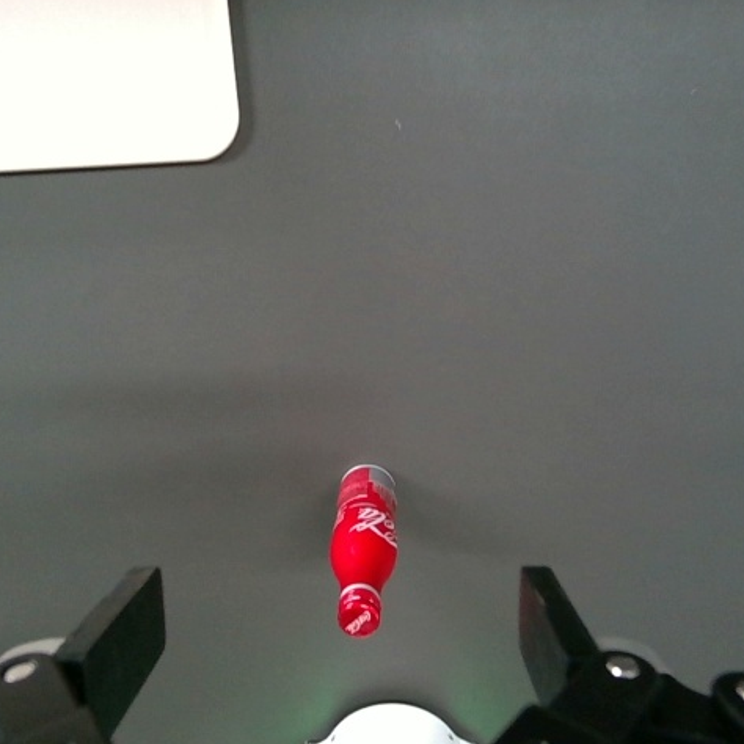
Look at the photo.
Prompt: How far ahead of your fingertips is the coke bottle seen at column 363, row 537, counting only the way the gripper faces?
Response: It's 0.29 meters.

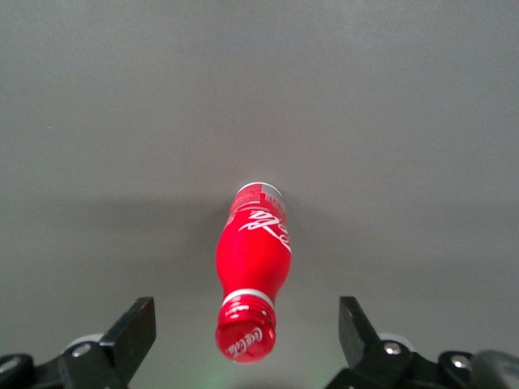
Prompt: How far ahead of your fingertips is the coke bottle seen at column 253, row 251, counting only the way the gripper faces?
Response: It's 0.03 meters.

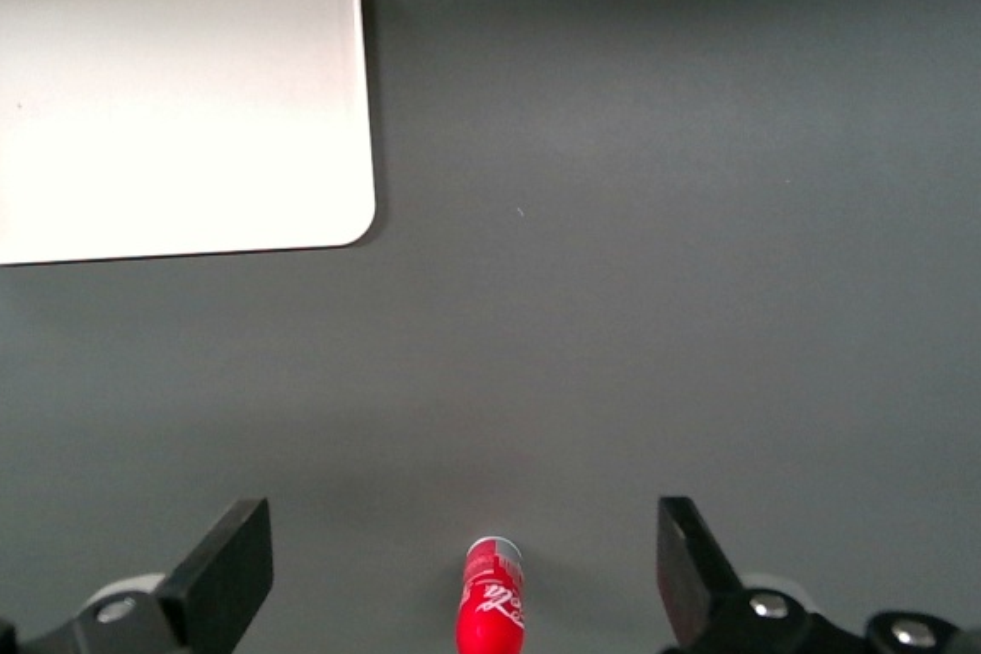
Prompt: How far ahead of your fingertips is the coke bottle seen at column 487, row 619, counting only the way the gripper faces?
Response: It's 0.30 meters.

